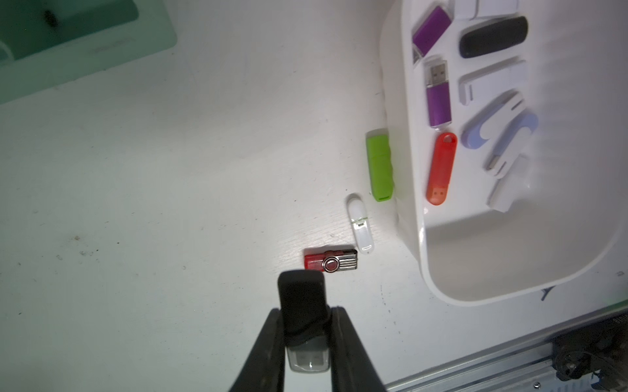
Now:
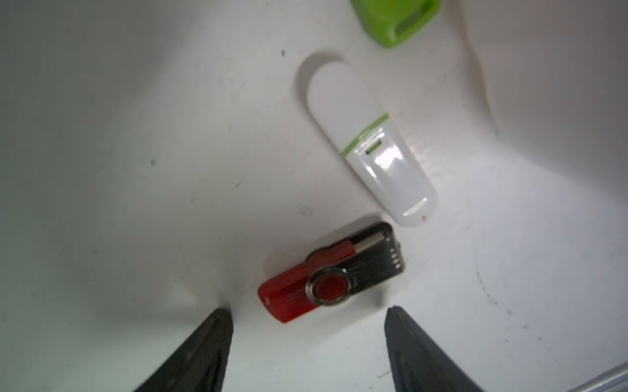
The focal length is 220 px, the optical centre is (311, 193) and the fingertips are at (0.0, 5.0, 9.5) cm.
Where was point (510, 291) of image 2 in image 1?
[391, 300]
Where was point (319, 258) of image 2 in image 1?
[330, 253]
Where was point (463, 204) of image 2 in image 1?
[381, 253]
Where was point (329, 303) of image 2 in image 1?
[328, 271]
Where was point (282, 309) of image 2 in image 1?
[310, 266]
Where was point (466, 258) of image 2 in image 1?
[378, 276]
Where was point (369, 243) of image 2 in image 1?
[348, 254]
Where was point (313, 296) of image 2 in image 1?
[324, 265]
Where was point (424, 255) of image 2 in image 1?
[364, 267]
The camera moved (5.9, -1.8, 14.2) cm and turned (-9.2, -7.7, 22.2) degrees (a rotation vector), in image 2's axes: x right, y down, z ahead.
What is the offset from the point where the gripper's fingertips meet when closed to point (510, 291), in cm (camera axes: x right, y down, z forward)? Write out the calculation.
Match in image 1: (391, 300)
Lens distortion: small, but non-square pixels can throw off triangulation
Depth ≈ 10.3 cm
Right of the camera ≈ 9.3 cm
Down from the camera ≈ 4.3 cm
From the fingertips = (right, down, depth) − fingertips = (9.3, 4.3, 10.3) − (0.0, 5.0, 9.5) = (9.3, -0.7, 0.8) cm
Would the fingertips close on that exact spot? no
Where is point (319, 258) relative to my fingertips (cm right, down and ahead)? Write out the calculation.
Match in image 1: (330, 253)
Lens distortion: small, but non-square pixels can throw off triangulation
Depth ≈ 8.2 cm
Right of the camera = (x − centre x) × depth / focal length = (319 − 311) × 8.2 / 220 = 0.3 cm
Down from the camera = (y − centre y) × depth / focal length = (258 − 193) × 8.2 / 220 = 2.4 cm
From the fingertips = (right, down, depth) − fingertips = (0.3, 2.4, 8.2) − (0.0, 5.0, 9.5) = (0.3, -2.6, -1.3) cm
Would the fingertips close on that exact spot? no
